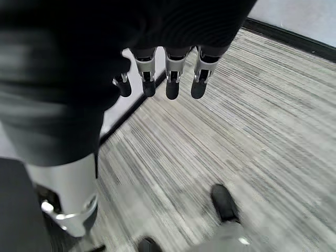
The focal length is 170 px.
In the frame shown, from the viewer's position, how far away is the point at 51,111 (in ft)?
0.183

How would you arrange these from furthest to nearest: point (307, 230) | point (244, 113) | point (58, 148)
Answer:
point (244, 113)
point (307, 230)
point (58, 148)

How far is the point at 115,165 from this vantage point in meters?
0.759

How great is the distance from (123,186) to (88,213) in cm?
66.2

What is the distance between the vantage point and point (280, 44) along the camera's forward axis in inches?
25.34

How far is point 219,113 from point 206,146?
0.466ft

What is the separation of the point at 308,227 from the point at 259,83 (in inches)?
19.07

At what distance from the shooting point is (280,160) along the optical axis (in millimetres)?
532

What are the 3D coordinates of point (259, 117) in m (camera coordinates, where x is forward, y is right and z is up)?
(0.594, 0.356, 0.061)

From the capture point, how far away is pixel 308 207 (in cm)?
46.7

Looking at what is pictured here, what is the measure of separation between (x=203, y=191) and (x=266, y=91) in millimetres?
431

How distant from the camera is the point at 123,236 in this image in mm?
641

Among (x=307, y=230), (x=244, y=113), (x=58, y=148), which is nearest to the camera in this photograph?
(x=58, y=148)

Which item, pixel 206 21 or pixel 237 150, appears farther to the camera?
pixel 237 150

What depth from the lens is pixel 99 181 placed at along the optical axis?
2.499ft

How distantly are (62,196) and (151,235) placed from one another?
24.93 inches

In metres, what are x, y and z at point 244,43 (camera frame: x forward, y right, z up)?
(0.714, 0.365, 0.392)

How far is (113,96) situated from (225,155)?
588 mm

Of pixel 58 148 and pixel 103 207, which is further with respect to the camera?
pixel 103 207

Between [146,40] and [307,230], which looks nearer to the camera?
[146,40]

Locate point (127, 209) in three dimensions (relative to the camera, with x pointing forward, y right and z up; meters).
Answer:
(0.664, -0.130, -0.303)

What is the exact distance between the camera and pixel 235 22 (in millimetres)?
71

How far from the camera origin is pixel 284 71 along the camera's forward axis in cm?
60.6
